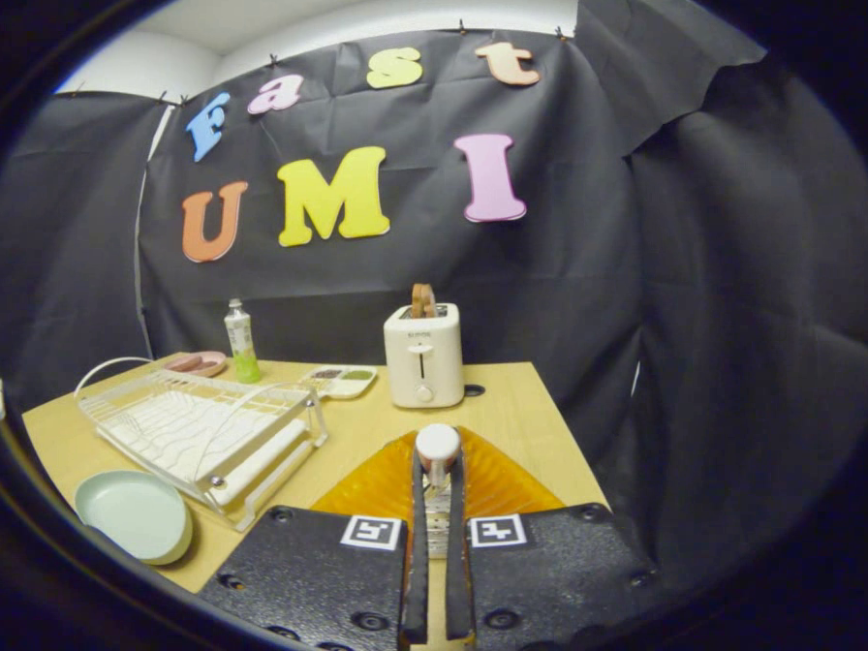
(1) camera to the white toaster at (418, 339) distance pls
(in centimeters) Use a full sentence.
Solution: The white toaster at (418, 339) appears at a camera distance of 45.0 cm.
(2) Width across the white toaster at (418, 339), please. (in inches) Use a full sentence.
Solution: A grasp on the white toaster at (418, 339) requires a jaw opening of about 4.4 in.
